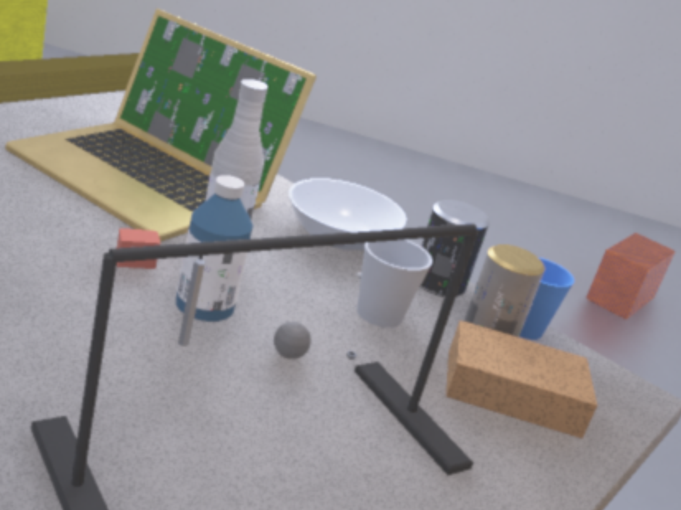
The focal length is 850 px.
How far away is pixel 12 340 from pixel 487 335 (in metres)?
0.506

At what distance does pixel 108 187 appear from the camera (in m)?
1.134

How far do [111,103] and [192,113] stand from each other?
0.833 ft

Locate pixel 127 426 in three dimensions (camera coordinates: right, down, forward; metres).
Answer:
(-0.189, 0.152, 0.755)

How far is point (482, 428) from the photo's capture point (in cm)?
88.8

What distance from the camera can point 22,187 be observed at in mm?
1100

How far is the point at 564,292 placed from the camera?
3.424 feet

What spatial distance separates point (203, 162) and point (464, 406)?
57.1 centimetres

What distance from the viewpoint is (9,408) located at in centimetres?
73.6

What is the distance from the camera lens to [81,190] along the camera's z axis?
3.645ft

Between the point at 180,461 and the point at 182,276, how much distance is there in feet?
0.813

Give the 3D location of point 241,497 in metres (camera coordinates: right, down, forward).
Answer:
(-0.083, 0.202, 0.717)

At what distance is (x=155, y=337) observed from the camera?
0.882m

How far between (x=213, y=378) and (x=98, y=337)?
25.8cm

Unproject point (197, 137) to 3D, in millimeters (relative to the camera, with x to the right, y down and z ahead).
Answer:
(-218, -178, 1272)

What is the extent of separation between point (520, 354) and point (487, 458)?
14.5cm

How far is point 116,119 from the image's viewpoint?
134.7 cm

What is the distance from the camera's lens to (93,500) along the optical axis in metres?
0.656
